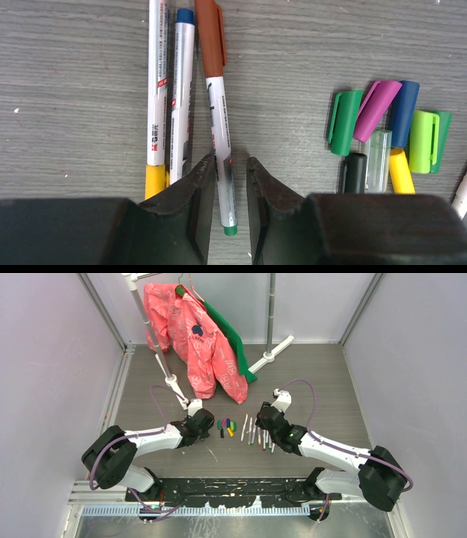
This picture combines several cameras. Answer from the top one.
Follow the gripper's pointing line: does it get within 0.05 m of the white pen at (220, 127)? Answer yes or no. yes
how far till the fingertips are even with the white pen at (220, 127)
Round it. Reply in plain English. About 0.01 m.
